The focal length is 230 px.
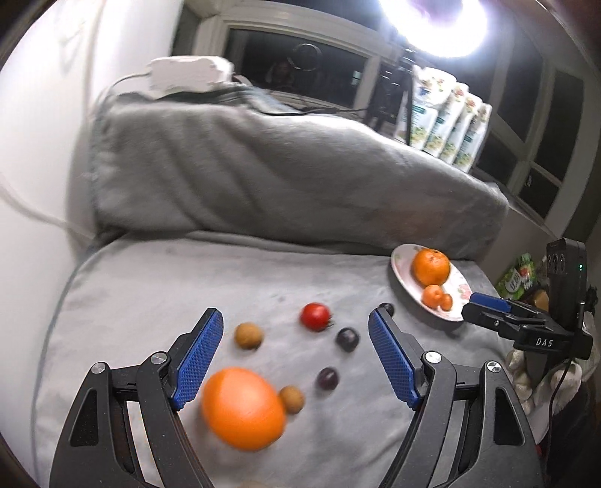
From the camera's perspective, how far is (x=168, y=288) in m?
0.25

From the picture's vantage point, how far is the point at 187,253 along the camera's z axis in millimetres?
304

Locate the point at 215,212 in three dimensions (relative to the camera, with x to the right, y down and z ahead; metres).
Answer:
(-0.114, -0.052, 0.311)

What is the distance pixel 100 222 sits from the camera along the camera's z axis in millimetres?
250

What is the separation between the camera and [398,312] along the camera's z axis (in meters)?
0.31

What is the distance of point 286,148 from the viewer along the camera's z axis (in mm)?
256

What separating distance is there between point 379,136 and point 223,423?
1.219 ft

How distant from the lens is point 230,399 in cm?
13.8

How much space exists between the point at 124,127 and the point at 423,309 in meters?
0.51

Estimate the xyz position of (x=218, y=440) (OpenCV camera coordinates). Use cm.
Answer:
(-6.7, 16.6, 14.1)

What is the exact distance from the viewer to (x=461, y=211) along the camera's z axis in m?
0.37

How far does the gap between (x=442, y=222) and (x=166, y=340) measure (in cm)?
48.0

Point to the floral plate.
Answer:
[401,270]

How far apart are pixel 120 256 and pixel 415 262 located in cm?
46.8

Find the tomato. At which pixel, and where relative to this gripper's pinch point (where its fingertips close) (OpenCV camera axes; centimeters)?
(314, 316), offset (2.0, 4.0, 12.0)

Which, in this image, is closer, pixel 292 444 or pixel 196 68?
pixel 292 444

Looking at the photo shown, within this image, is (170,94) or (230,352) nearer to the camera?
(230,352)

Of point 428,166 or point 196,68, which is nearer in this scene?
point 196,68

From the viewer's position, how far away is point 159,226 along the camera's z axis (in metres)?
0.29
